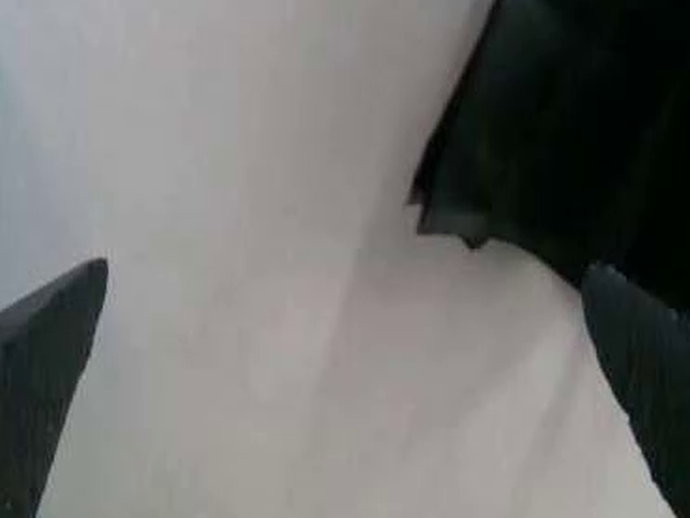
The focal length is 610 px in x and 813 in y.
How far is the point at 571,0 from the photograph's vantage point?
13.82 inches

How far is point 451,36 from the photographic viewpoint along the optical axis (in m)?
0.42

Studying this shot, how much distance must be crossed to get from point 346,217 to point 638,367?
354 millimetres

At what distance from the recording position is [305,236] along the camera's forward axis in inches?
18.04

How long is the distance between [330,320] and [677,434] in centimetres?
39.1

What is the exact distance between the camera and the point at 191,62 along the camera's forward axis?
406 millimetres

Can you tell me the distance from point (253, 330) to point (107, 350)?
0.392 ft

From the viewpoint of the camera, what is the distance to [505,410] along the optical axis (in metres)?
0.53

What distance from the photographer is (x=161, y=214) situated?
0.44 meters

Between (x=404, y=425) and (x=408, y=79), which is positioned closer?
(x=408, y=79)

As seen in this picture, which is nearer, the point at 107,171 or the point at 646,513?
the point at 107,171

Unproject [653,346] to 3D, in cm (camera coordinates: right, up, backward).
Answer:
(5.2, -1.1, -10.6)

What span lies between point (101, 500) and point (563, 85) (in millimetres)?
449

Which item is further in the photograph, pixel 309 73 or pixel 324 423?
pixel 324 423

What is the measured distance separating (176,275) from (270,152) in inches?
4.10

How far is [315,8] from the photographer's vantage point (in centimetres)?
40.3

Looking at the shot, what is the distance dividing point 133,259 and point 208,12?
0.15m

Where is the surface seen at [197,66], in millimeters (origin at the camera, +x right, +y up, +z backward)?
(-101, 98, -407)

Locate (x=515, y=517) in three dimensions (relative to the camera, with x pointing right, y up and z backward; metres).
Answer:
(0.158, -0.182, -0.574)

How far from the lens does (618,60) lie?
39.4 centimetres

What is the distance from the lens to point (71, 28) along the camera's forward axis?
39.0 centimetres
